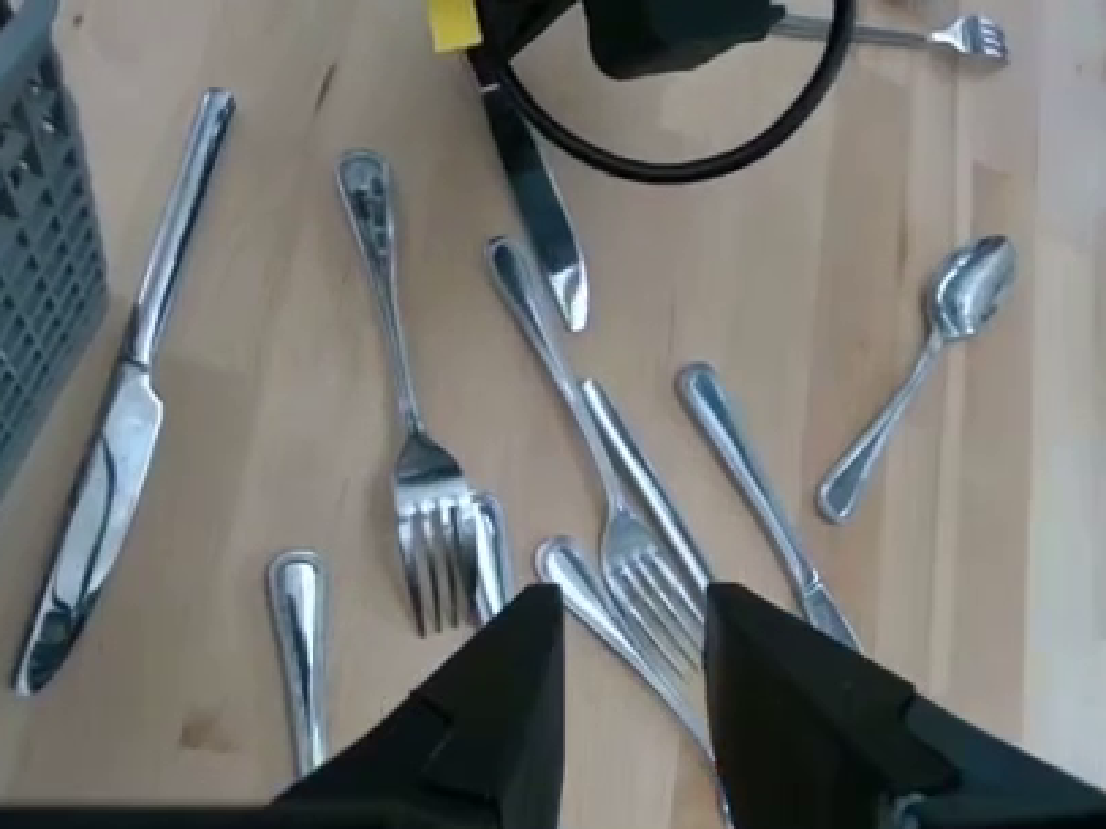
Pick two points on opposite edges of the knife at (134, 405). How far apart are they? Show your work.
Real size ~ 21.5 cm
Edge pixels: (41, 690), (232, 109)
Size in pixels = sqrt((232 - 41)**2 + (690 - 109)**2) = 612 px
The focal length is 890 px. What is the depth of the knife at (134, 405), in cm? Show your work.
Distance from the camera = focal length * real size / size in pixels = 890 * 21.5 / 612 = 31.3 cm
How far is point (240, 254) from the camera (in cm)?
32.4
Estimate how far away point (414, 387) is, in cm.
34.1
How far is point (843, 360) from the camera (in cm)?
42.3
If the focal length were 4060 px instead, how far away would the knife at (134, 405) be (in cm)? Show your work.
Distance from the camera = focal length * real size / size in pixels = 4060 * 21.5 / 612 = 142.6 cm
